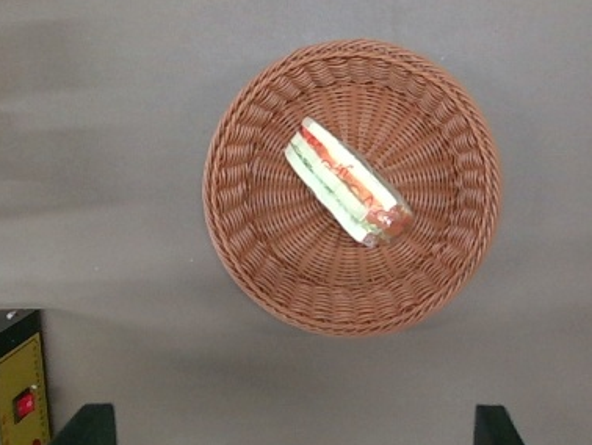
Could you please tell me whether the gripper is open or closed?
The gripper is open.
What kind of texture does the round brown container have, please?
A woven wicker texture
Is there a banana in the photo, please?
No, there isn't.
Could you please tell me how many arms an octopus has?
Eight arms
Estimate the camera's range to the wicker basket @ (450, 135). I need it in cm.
approx. 57.5 cm
